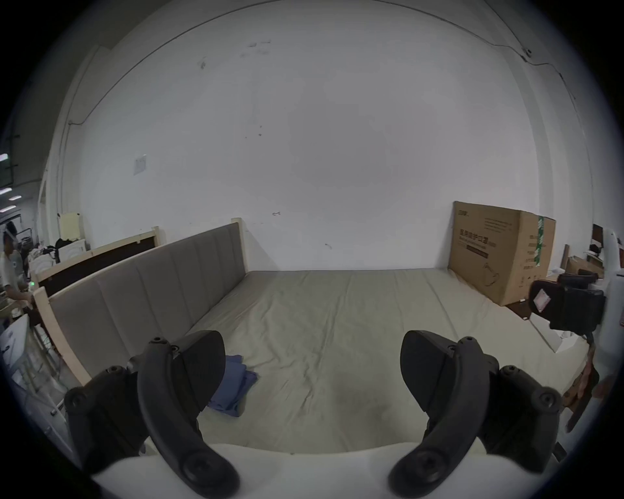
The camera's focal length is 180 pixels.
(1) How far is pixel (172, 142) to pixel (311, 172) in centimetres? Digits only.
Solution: 121.7
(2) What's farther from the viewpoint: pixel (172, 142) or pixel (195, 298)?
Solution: pixel (172, 142)
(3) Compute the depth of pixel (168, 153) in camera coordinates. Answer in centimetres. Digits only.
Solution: 109.3
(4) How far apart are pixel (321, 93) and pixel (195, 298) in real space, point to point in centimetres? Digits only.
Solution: 138.0
